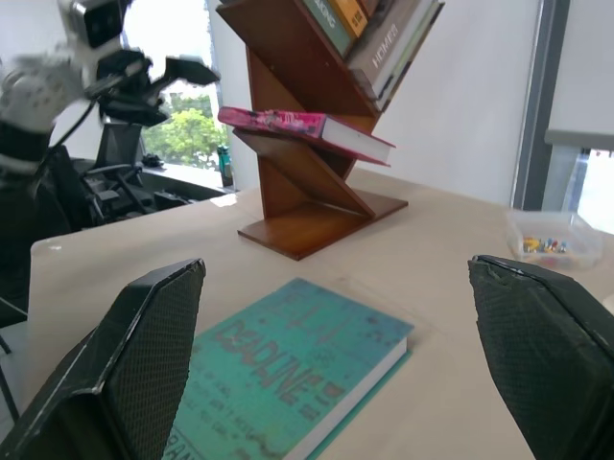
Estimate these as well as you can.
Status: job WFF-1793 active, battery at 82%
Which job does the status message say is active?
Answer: The active job is WFF-1793.
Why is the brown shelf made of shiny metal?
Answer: The brown shelf actually looks like it's made of wood, not metal.
nearer the camera? the book at x=304, y=126 or the wooden bookshelf at x=317, y=205
Answer: The book.
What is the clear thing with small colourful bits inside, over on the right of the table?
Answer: A transparent plastic container
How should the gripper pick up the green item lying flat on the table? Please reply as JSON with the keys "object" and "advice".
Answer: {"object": "green hardcover book", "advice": "Grip it firmly across the closed covers so it doesn't fall open, and lift it slowly."}
For the point at x=570, y=85 and the point at x=231, y=435, which is farther from the camera?
Answer: The point at x=570, y=85.
does the point at x=307, y=293 sit closer to the lens than the point at x=563, y=89 does
Reply YES or NO.
Answer: YES.
